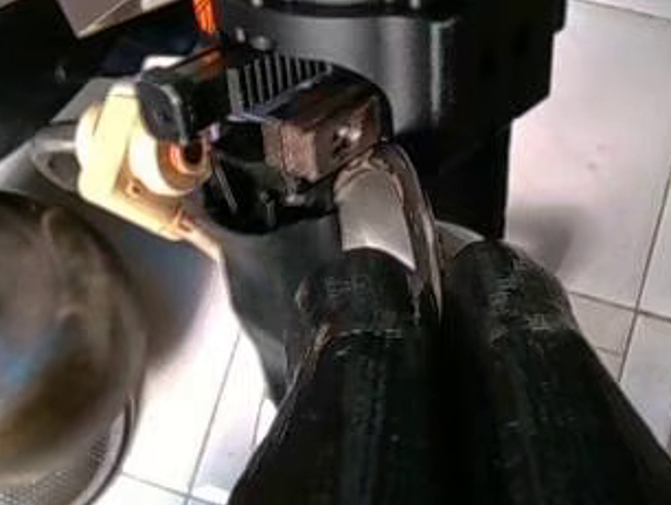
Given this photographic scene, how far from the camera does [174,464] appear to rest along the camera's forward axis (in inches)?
22.71

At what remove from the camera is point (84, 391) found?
1.631 ft

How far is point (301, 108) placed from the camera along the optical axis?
0.451 feet

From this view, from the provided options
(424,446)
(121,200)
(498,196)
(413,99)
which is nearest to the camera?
(424,446)

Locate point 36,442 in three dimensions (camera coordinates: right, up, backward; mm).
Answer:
(-163, -104, -490)

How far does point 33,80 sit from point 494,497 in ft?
1.489

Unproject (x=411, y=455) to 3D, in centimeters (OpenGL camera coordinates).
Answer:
(0.6, -1.5, -6.5)

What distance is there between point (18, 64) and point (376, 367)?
1.450 ft

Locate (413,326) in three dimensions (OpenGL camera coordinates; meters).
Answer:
(0.007, -0.007, -0.079)

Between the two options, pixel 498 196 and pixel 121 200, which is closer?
pixel 498 196

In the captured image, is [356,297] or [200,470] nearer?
[356,297]

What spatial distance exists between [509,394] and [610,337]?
19.89 inches

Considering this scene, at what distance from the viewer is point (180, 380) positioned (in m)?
0.584

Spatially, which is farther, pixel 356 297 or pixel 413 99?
pixel 413 99

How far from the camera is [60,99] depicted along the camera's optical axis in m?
0.478

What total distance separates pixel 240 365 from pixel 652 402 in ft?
0.856

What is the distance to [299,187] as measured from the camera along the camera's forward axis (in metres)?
0.149

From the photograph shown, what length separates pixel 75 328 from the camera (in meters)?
0.492

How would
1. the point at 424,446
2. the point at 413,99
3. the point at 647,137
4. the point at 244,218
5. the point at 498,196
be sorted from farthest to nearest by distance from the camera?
the point at 647,137 > the point at 498,196 > the point at 244,218 > the point at 413,99 > the point at 424,446

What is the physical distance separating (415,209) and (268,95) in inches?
1.49

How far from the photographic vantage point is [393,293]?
8.3 cm

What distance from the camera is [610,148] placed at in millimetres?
570

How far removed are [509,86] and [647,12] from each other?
0.487 metres
